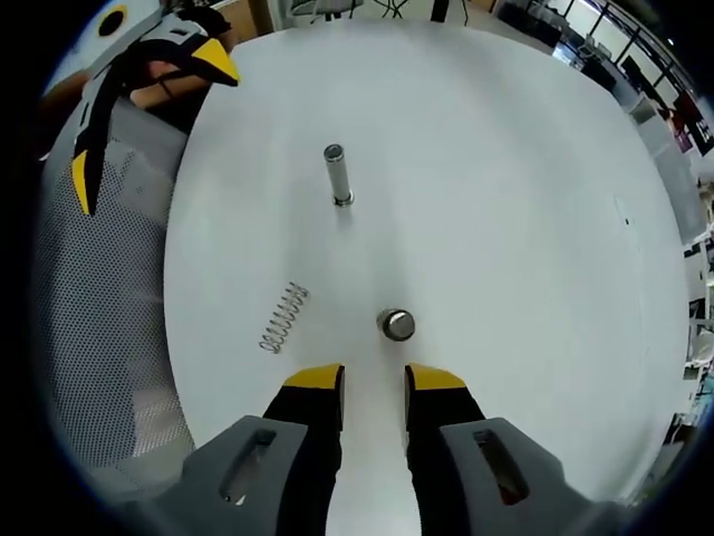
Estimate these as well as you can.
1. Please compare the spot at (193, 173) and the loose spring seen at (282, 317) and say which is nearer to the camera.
loose spring seen at (282, 317)
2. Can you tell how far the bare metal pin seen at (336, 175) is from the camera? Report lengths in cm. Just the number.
14.0
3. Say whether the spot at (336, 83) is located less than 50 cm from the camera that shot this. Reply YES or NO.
YES
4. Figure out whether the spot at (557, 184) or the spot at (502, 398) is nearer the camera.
spot at (502, 398)
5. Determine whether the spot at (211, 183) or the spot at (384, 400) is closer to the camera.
spot at (384, 400)
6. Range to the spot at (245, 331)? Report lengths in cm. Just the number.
15.4
